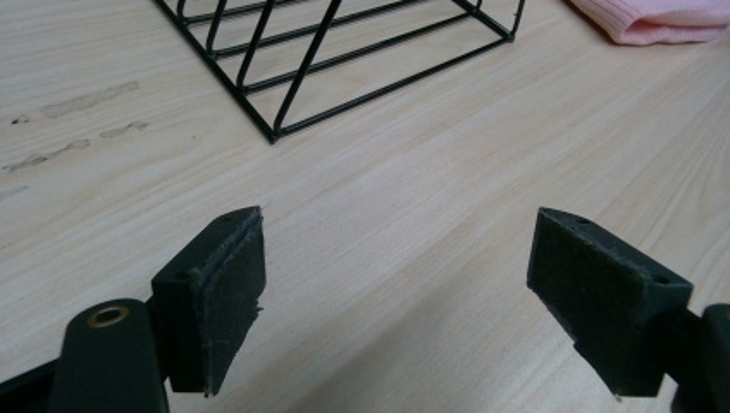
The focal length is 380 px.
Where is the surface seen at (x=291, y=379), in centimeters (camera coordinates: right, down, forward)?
(-2.4, 5.7, 12.4)

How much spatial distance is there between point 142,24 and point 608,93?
28.9 centimetres

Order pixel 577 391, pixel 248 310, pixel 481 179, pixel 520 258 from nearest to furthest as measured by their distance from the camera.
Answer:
pixel 248 310 → pixel 577 391 → pixel 520 258 → pixel 481 179

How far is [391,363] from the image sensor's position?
0.132m

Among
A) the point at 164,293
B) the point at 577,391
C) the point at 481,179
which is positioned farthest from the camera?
the point at 481,179

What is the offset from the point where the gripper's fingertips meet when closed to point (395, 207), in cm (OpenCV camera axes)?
(0.4, -0.7, 5.4)

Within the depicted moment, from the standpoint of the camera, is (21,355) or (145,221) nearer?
(21,355)

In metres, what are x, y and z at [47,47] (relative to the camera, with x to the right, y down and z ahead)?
(-0.155, -0.078, 0.181)

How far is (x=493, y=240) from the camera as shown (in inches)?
6.60

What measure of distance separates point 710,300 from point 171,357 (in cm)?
21.9

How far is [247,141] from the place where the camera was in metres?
0.172

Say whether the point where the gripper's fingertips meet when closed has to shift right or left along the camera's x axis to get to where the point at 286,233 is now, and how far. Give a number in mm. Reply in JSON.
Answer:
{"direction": "left", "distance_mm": 41}

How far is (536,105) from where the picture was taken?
226mm

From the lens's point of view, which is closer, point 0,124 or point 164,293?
point 164,293

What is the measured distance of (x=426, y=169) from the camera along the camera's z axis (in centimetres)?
18.3

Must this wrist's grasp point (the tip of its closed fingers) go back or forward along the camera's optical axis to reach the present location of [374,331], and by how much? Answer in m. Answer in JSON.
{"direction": "forward", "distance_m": 0.023}

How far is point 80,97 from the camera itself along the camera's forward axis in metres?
0.169

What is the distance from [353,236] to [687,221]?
0.179 metres

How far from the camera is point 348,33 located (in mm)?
231

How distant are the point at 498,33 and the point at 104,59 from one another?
0.794ft

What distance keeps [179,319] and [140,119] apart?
13.8 centimetres

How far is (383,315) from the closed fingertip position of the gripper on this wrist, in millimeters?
43

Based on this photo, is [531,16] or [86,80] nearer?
[86,80]

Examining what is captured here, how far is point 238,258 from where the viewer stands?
0.081 meters

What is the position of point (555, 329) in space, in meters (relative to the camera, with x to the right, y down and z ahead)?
(0.076, 0.049, 0.149)

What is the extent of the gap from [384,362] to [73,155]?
0.150m

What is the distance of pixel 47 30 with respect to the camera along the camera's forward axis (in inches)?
7.38
